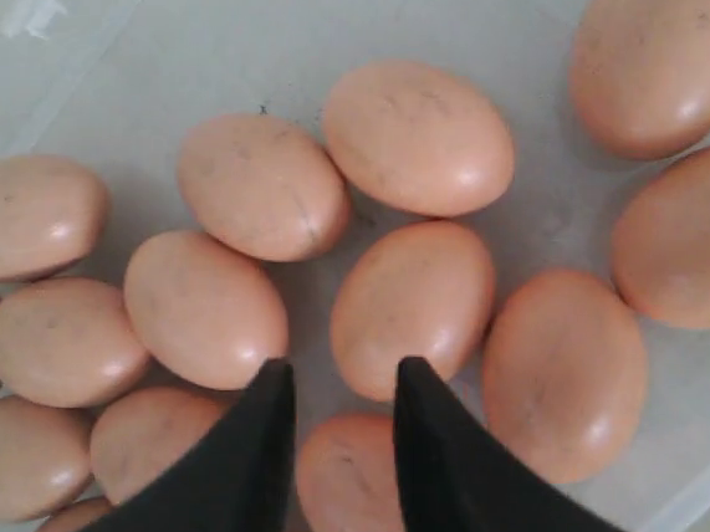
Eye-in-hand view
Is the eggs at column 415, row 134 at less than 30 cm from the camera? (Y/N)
Y
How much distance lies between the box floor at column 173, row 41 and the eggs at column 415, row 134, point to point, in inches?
4.5 in
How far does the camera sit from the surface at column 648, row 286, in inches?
6.1 in
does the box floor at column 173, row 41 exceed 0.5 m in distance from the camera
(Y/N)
N
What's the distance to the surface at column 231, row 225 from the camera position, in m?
0.175 m
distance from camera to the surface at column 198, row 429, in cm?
19.5 cm
